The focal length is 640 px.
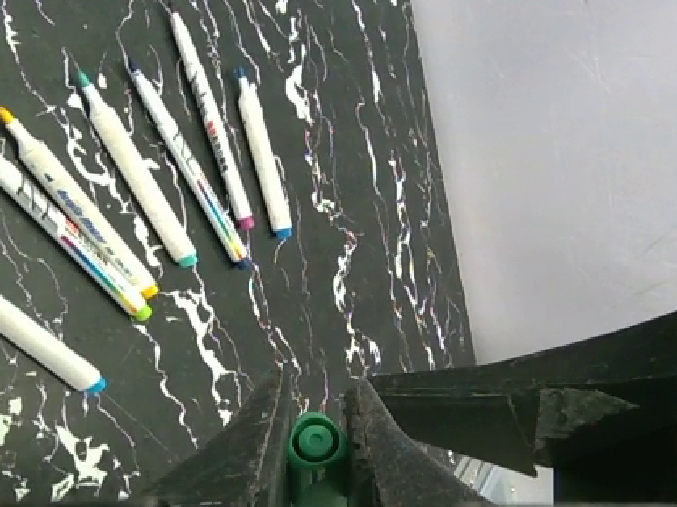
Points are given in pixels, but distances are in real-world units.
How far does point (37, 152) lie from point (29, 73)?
3.8 cm

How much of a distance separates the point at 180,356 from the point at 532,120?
0.469m

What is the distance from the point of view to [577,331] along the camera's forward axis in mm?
710

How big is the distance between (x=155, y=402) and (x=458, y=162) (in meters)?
0.470

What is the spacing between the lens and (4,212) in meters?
0.272

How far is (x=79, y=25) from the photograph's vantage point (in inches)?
12.34

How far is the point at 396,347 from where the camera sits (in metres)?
0.577

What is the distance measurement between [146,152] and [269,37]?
0.148 m

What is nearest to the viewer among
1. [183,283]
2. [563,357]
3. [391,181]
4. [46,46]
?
[563,357]

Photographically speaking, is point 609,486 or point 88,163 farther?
point 88,163

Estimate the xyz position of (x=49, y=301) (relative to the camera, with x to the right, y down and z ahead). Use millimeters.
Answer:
(-132, 22, 286)

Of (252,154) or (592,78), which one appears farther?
(592,78)

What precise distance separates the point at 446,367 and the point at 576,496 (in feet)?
1.589

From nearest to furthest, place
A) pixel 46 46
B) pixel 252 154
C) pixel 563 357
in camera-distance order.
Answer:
pixel 563 357 → pixel 46 46 → pixel 252 154

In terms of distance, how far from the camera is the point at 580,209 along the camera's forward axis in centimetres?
67.2

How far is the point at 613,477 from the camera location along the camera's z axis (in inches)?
7.21

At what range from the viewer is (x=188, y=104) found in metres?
0.372

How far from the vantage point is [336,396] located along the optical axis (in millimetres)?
487

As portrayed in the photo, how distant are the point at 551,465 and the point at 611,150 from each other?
1.709 ft

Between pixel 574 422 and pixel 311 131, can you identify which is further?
pixel 311 131

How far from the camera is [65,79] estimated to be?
11.95 inches

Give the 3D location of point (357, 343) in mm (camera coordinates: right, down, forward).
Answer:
(16, 74, 518)

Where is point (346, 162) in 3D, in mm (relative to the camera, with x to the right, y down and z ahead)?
(6, -73, 521)
